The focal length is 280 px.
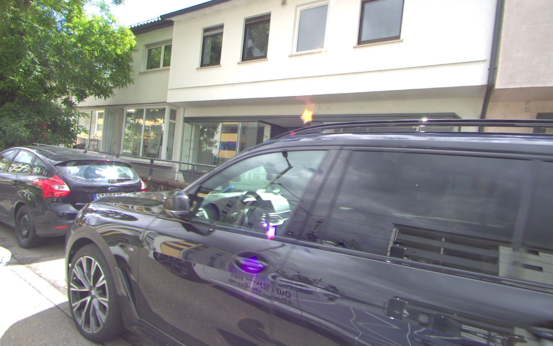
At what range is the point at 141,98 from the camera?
523 inches

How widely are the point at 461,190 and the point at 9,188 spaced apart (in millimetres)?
5883

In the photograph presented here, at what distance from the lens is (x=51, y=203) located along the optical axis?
3.89 metres

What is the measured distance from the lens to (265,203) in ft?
7.35

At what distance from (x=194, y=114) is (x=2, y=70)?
5.75 metres

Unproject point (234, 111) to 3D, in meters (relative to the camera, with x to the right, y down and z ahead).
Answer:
(-1.59, -2.46, 10.42)

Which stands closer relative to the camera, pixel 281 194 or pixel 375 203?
pixel 375 203

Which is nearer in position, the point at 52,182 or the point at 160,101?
the point at 52,182

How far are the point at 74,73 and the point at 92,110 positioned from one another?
15.5ft

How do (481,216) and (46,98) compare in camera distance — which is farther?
(46,98)

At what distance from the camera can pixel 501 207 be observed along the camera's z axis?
108 cm

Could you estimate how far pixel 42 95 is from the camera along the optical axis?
9302 mm

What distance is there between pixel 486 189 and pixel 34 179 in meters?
5.28

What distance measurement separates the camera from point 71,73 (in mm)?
10276

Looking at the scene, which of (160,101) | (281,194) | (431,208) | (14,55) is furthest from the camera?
(160,101)

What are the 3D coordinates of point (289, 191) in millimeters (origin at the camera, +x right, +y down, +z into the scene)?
(128, 119, 3215)

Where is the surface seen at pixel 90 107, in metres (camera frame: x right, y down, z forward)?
(-10.31, -3.91, 15.66)

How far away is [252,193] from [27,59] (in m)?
10.7

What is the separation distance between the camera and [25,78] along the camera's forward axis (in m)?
8.92

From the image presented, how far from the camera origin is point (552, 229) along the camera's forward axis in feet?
3.40

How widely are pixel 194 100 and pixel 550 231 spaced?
10431 millimetres

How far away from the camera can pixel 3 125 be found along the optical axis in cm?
870

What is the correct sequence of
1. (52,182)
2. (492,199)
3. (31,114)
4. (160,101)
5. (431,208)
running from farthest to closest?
(160,101) > (31,114) > (52,182) > (431,208) > (492,199)
